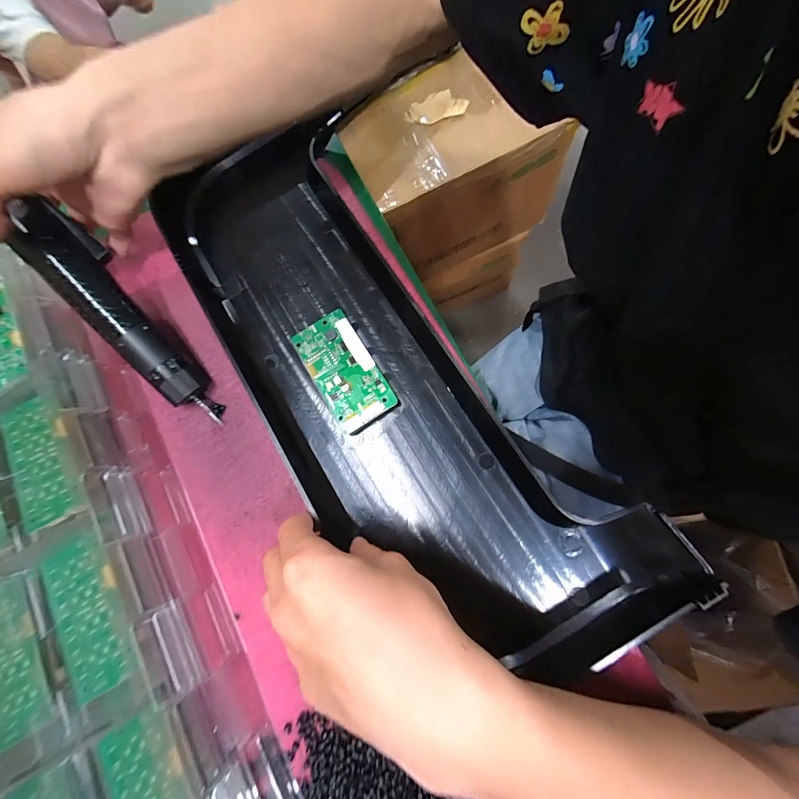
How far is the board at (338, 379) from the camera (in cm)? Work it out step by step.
Endpoints: (313, 322), (374, 421)
True size ≈ 9.1 cm
Size in the image = √((374 - 313)² + (421 - 322)²) = 116 px
Focal length ≈ 360 px
Distance from the camera = focal length × true size / size in the image = 360 × 9.1 / 116 = 28.2 cm
